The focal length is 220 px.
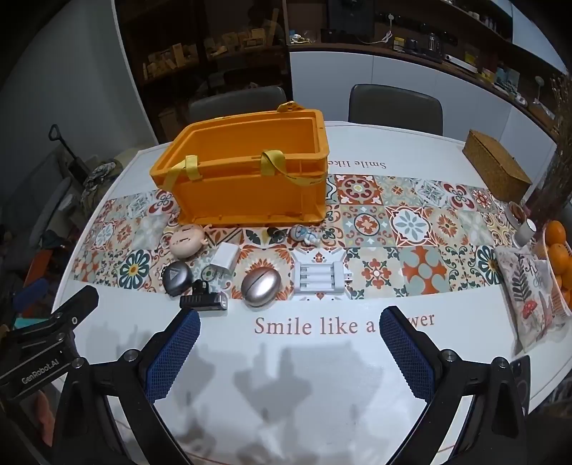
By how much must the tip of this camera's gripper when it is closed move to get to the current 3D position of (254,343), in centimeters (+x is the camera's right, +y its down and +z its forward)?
(-5.1, 10.0, 15.7)

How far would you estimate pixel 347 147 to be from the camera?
1.791 feet

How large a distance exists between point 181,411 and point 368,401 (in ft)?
0.87

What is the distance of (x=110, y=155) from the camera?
4.464 feet

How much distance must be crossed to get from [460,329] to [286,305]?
0.29 m

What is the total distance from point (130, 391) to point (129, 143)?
2034 mm

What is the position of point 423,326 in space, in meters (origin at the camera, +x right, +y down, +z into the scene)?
(0.202, 0.121, 0.274)

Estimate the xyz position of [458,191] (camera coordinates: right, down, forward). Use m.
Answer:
(0.436, -0.143, 0.433)

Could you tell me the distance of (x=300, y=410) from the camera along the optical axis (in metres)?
0.23

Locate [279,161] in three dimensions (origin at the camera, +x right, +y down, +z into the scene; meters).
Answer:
(-0.014, -0.113, 0.277)

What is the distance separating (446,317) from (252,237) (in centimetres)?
36.4

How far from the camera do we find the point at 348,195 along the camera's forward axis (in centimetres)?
43.6

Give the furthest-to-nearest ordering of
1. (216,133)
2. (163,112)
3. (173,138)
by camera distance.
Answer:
(173,138) > (163,112) > (216,133)

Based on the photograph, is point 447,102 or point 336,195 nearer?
point 336,195

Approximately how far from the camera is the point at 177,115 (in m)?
1.05

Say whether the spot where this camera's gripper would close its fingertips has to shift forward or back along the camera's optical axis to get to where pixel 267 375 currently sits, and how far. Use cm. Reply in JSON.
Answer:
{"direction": "forward", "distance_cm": 13.1}

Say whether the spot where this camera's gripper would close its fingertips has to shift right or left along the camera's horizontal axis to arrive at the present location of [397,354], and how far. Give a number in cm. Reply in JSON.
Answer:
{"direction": "right", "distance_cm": 5.0}

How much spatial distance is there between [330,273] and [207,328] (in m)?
0.21

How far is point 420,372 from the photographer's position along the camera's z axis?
66 mm

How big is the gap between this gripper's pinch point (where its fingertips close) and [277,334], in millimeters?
186

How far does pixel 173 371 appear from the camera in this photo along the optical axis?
0.247ft

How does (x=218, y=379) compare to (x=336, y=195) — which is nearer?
(x=218, y=379)

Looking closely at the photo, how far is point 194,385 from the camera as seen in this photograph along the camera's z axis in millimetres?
252

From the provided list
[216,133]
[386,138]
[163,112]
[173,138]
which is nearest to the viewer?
[216,133]

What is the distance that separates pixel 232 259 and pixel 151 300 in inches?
6.91

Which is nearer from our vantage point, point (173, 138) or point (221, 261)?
point (221, 261)

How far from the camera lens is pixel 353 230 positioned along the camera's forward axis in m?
0.38
